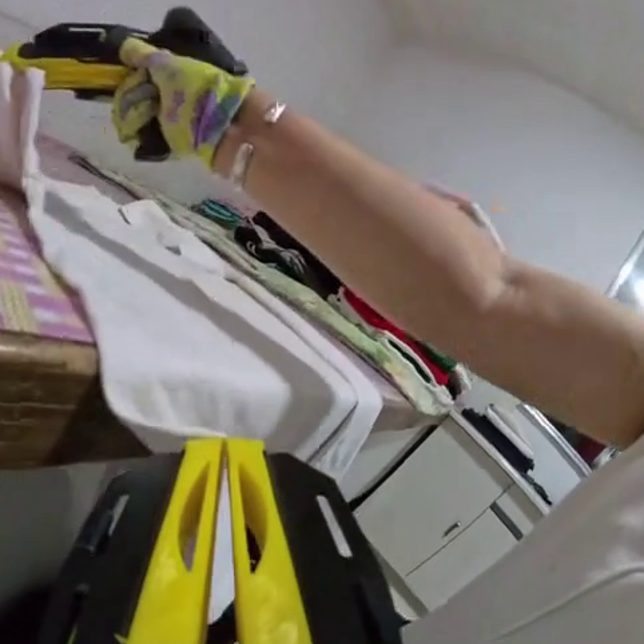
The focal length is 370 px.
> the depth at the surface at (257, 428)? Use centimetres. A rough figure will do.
around 26 centimetres
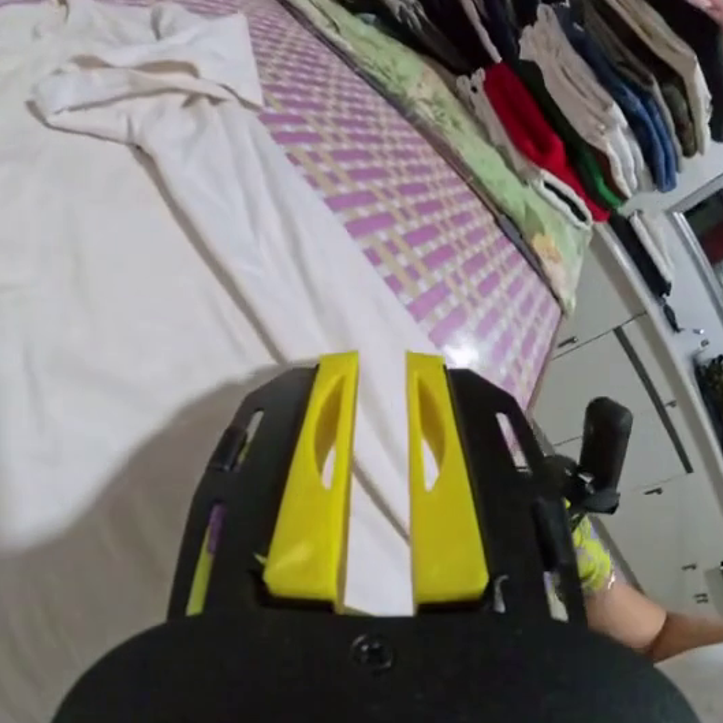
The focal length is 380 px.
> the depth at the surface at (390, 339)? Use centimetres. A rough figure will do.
around 22 centimetres
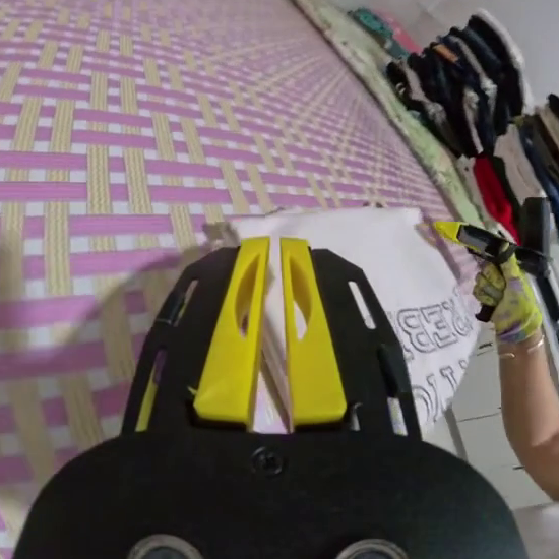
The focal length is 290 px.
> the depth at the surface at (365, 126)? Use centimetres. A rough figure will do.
around 52 centimetres
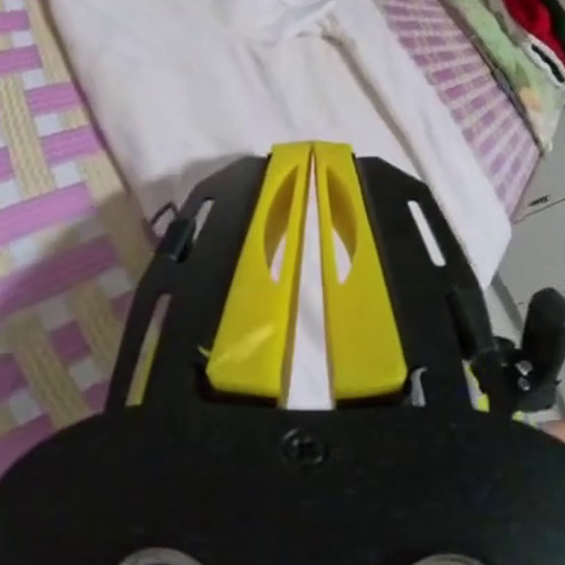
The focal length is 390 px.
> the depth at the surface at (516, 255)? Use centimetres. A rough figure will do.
around 156 centimetres
